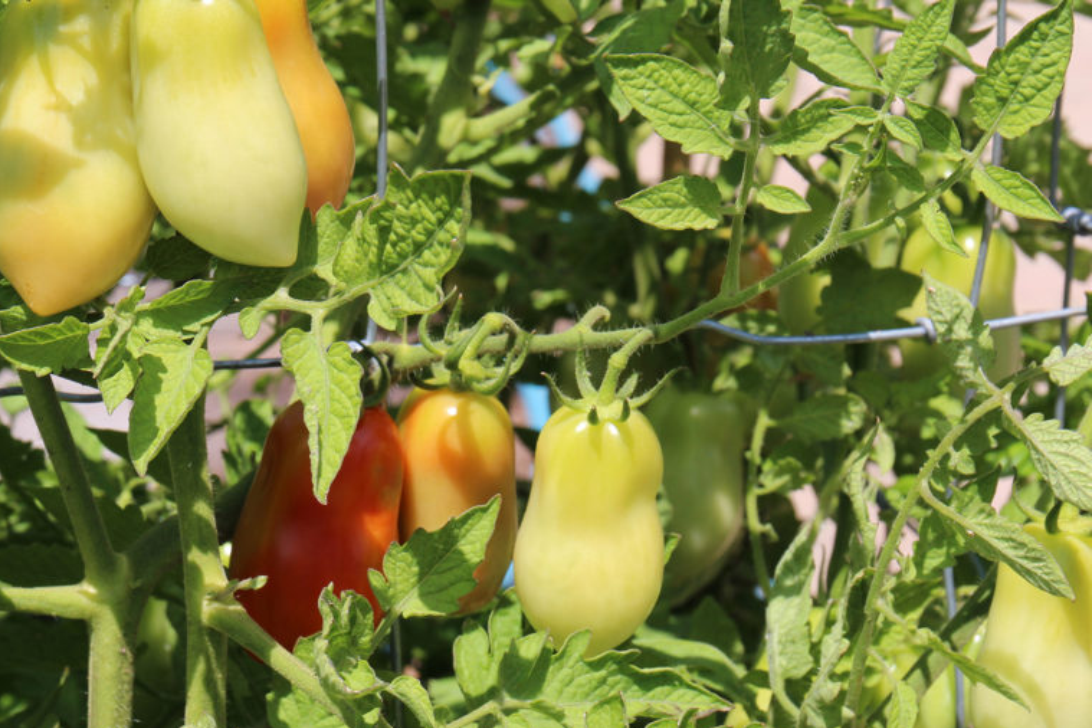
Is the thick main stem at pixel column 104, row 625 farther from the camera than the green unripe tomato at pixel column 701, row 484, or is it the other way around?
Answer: green unripe tomato
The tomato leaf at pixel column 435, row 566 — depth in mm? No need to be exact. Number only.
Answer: 638
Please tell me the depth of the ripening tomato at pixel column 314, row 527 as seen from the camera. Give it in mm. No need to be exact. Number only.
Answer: 687
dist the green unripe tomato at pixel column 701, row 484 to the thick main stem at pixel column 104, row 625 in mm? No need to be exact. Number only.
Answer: 260
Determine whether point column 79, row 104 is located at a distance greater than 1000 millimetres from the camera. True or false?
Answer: false
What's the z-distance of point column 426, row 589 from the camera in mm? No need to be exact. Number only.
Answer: 638
